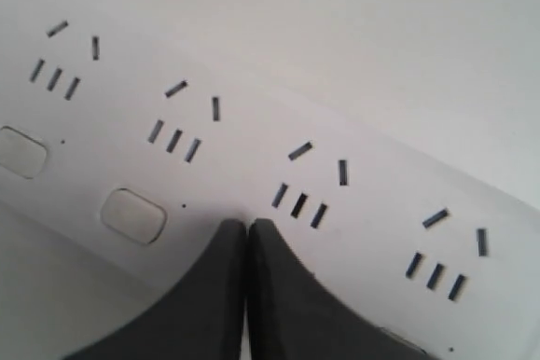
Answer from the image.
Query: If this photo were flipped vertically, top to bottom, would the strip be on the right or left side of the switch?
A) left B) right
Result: B
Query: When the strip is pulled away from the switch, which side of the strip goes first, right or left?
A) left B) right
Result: B
